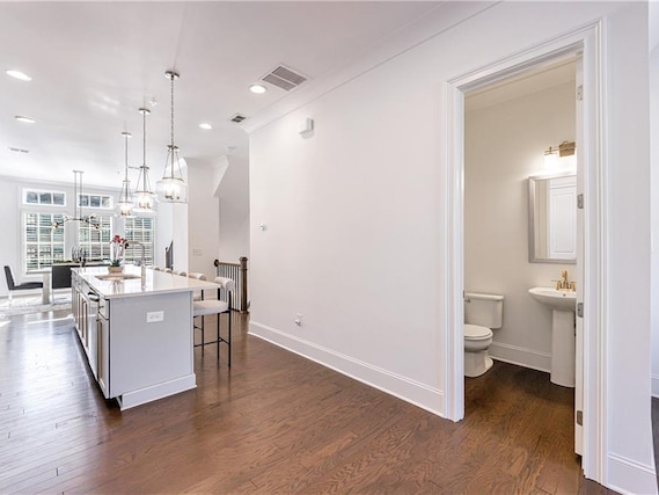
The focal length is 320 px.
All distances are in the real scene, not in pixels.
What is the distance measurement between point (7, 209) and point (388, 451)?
10444 millimetres

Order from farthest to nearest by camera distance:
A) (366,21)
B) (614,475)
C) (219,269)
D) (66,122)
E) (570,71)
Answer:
1. (219,269)
2. (66,122)
3. (570,71)
4. (366,21)
5. (614,475)

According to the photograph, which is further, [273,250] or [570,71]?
[273,250]

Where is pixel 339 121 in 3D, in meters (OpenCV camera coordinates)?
(0.10, -1.29, 3.26)

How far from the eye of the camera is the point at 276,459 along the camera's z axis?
1926 millimetres

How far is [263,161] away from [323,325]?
234 centimetres

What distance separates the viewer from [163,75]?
316 cm

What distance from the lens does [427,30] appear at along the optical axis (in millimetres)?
2476

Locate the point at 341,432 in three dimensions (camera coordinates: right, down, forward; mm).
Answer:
(78, 1277, 2202)

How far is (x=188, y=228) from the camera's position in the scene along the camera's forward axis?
6371mm

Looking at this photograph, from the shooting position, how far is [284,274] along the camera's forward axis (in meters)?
3.99

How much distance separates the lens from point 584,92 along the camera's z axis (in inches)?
71.0

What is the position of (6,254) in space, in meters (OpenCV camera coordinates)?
(-8.04, 0.17, 7.87)

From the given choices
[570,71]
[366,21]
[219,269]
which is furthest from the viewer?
[219,269]

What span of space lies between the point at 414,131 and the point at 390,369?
6.61 ft

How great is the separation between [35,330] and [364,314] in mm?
5000

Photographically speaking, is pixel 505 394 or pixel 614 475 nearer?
pixel 614 475

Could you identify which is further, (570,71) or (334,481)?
(570,71)

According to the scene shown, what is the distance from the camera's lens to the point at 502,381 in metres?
3.02

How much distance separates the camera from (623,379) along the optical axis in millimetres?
1689

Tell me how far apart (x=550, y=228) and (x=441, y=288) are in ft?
5.61

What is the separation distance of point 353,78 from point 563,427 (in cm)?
332

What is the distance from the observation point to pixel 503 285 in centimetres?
357
